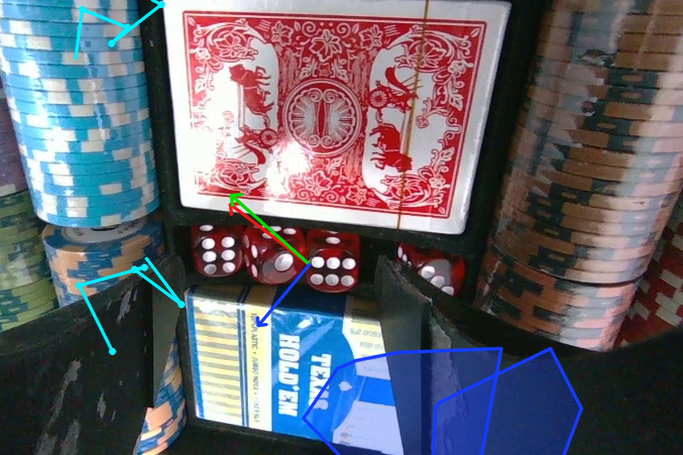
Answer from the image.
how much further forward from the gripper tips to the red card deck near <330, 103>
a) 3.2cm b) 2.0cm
b
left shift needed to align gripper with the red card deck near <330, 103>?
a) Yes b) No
b
